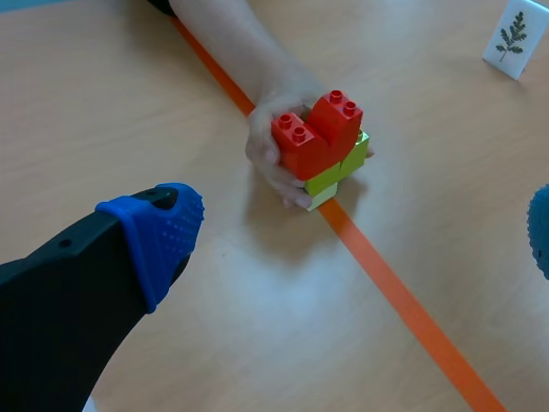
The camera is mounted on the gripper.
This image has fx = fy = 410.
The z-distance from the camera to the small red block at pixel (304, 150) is 11.9 inches.
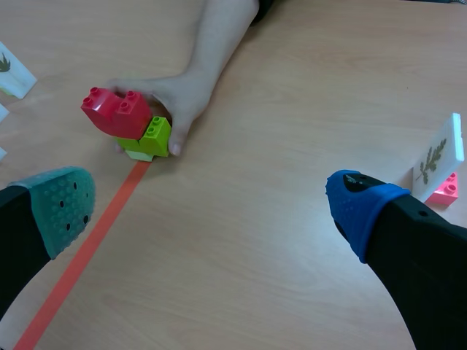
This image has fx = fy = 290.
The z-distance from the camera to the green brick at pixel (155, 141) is 13.3 inches.
